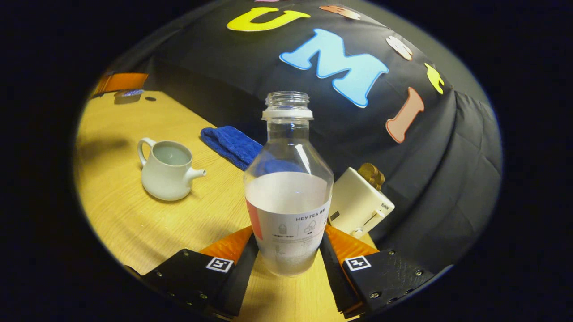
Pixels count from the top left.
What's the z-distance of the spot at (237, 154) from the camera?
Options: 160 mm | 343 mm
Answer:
343 mm
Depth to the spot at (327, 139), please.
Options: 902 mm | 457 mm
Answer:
457 mm
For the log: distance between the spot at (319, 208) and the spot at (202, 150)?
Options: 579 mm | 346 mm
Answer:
346 mm
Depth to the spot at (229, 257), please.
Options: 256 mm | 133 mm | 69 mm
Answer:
69 mm
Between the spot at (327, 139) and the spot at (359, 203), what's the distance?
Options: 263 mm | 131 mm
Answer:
263 mm
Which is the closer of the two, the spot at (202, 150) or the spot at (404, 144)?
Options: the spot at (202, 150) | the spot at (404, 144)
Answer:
the spot at (202, 150)
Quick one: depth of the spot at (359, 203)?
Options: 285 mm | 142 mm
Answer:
285 mm
